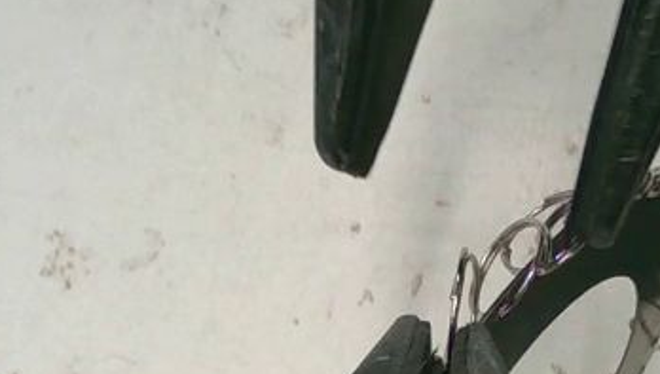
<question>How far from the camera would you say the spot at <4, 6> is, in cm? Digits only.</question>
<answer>57.6</answer>
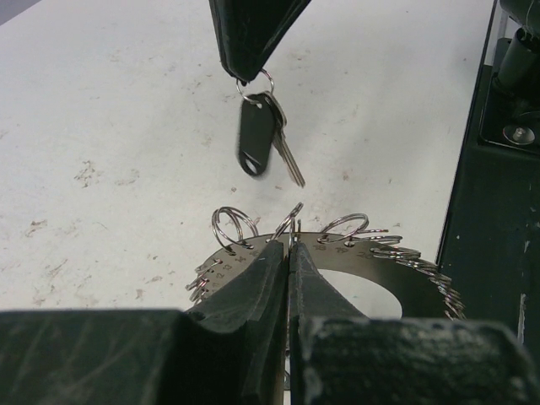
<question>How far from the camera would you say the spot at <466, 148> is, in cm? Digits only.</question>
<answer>35.4</answer>
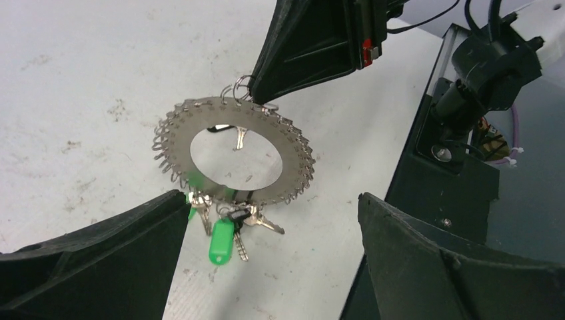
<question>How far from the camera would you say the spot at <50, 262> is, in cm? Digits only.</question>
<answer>6.2</answer>
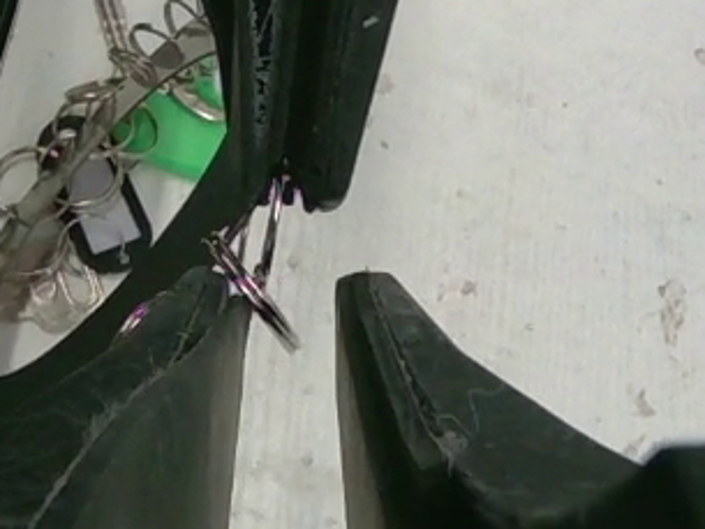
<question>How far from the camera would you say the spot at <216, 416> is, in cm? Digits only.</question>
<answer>13.3</answer>
